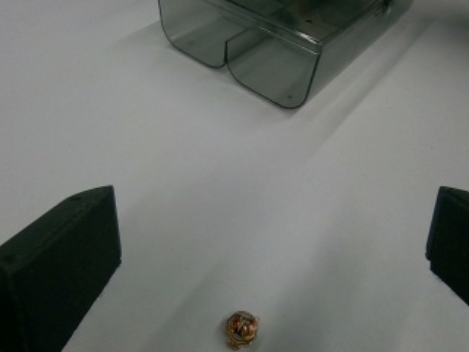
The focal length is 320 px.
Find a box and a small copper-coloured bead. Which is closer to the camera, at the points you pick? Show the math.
Box: pixel (279, 55), depth ≈ 19.3 cm
Small copper-coloured bead: pixel (242, 330), depth ≈ 12.1 cm
Comparison: 12.1 < 19.3
Answer: small copper-coloured bead
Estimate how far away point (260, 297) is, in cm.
13.4
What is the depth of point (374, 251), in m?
0.151
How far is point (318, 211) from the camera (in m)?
0.162
